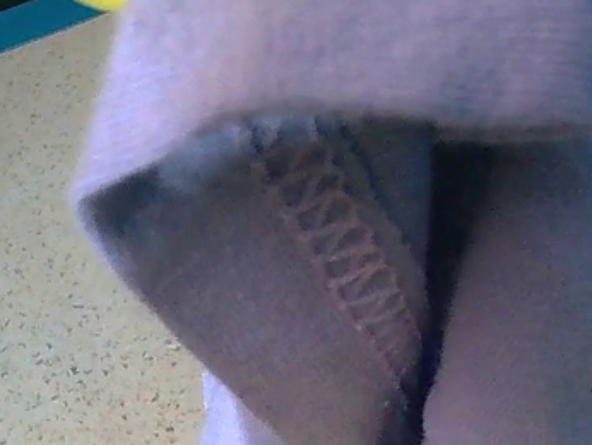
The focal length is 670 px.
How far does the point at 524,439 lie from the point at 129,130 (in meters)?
0.06

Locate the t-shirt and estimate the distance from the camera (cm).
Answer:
(363, 221), 6.1 cm

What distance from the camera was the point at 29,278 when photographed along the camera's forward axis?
0.41m

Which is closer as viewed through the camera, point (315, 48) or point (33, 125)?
point (315, 48)

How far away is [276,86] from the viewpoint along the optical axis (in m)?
0.04

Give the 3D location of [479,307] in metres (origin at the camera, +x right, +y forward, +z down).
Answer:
(0.020, 0.073, 0.009)

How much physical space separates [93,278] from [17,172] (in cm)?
11.8

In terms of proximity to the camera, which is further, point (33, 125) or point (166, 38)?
point (33, 125)

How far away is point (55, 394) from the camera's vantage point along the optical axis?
0.36 meters

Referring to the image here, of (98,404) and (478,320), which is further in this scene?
(98,404)

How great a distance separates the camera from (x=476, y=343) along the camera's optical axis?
2.90 inches

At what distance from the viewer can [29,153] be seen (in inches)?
19.25

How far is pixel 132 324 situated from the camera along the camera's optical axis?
0.38m

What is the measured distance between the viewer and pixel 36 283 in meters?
0.41

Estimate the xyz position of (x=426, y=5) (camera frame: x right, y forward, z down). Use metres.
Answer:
(0.009, 0.044, -0.014)

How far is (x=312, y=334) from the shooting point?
6.6 cm

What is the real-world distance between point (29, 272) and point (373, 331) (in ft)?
1.27
